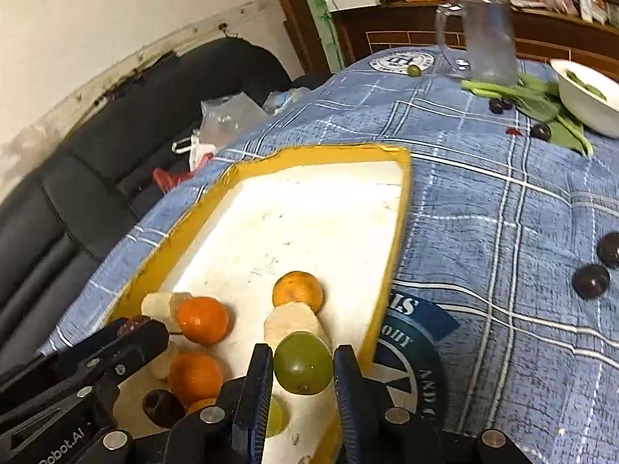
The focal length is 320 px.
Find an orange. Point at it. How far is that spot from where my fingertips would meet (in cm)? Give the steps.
Where the fingertips would meet: pixel (301, 358), depth ≈ 12.9 cm
Orange: pixel (203, 318), depth ≈ 20.9 cm
Ahead = object depth − fingertip depth = 20.9 − 12.9 = 8.0 cm
Right of the fingertips ≈ -6.5 cm
Down from the fingertips ≈ -0.4 cm
Total distance = √(ahead² + right² + down²) = √(8.0² + (-6.5)² + (-0.4)²) = 10.3 cm
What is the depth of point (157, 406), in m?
0.174
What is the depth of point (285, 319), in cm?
18.3
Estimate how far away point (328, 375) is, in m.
0.119
